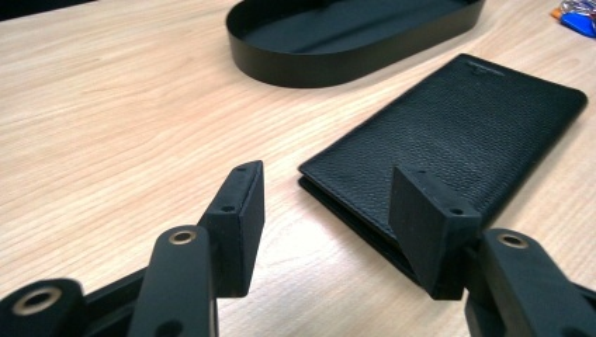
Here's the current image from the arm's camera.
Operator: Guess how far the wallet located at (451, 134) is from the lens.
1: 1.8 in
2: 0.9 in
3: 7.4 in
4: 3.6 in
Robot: 3
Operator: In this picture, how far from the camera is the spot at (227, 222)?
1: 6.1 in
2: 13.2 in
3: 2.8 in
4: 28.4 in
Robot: 3
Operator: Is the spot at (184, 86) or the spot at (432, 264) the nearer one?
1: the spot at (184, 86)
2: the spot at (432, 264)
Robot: 2
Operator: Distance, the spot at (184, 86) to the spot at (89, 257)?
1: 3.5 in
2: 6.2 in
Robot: 2
